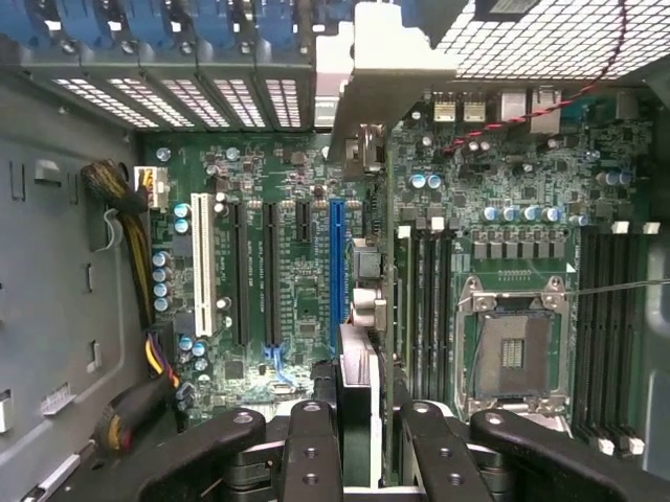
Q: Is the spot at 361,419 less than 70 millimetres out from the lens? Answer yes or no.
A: no
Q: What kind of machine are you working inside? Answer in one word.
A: Computer
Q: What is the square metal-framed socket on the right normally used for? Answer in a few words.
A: holding a processor
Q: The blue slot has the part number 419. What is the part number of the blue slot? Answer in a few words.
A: part number 419
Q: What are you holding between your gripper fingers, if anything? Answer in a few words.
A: a thin upright card
